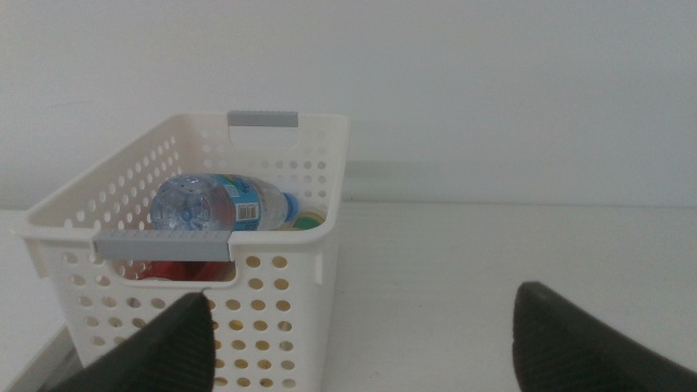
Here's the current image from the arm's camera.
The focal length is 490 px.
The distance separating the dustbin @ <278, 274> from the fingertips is 6.0 inches.
